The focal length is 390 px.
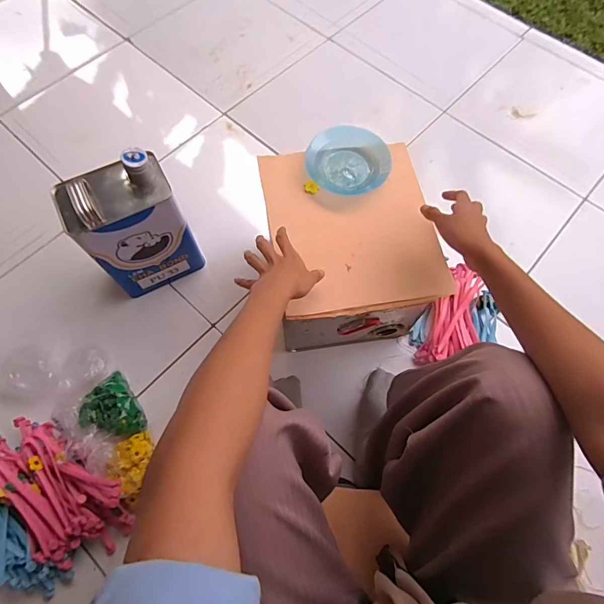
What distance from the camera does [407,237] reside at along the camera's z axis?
538mm

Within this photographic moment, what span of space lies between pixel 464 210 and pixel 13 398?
0.796 meters

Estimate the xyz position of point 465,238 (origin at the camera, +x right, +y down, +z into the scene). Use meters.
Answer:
(0.182, -0.071, 0.434)

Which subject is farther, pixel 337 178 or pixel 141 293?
pixel 141 293

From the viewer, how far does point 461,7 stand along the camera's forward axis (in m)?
1.117

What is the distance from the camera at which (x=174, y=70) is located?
1.014m

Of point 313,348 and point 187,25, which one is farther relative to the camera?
point 187,25

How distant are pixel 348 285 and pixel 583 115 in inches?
36.36

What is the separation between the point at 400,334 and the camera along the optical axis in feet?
2.378

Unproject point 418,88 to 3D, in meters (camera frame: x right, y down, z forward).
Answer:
(0.299, -0.549, 1.000)

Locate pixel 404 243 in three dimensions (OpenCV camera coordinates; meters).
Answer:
(0.142, -0.081, 0.538)

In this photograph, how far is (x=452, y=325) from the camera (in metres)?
0.712

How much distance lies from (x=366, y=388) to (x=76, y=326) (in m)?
0.555

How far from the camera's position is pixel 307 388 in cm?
71.4

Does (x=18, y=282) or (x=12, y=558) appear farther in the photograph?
(x=18, y=282)

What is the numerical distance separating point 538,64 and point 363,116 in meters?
0.494

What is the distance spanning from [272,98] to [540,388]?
3.064ft

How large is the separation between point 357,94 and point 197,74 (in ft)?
1.363

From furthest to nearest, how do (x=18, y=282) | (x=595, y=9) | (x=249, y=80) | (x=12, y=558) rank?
(x=595, y=9)
(x=249, y=80)
(x=18, y=282)
(x=12, y=558)

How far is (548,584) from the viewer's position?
334mm

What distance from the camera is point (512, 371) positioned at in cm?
34.0

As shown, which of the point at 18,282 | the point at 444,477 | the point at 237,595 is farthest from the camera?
the point at 18,282

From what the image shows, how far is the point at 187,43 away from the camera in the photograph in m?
1.039
